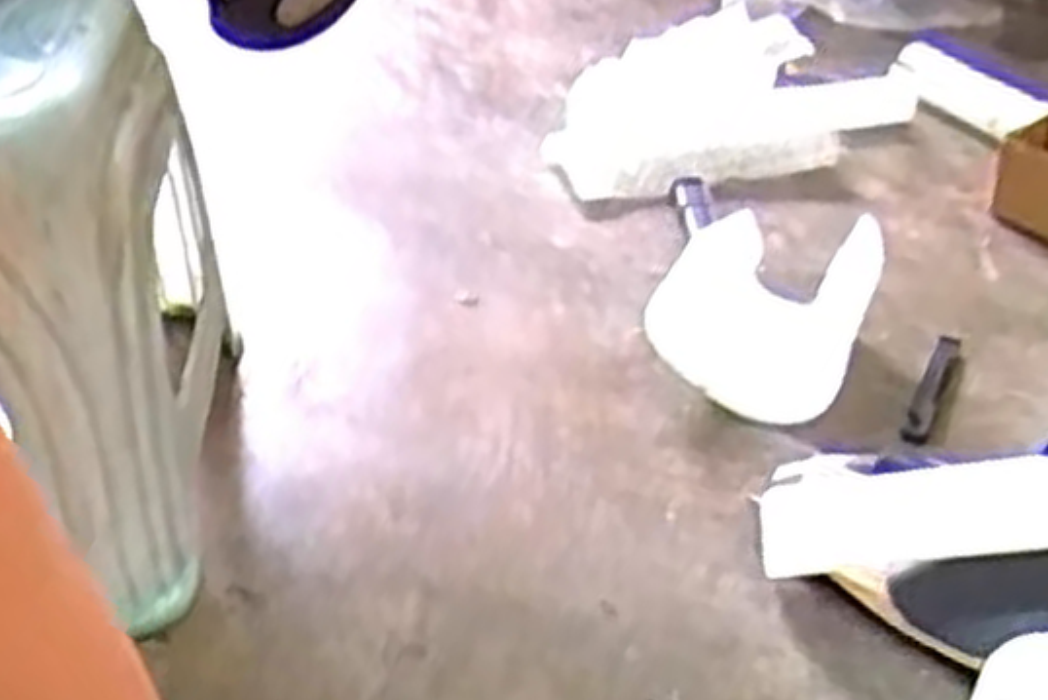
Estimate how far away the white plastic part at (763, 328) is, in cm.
83.2
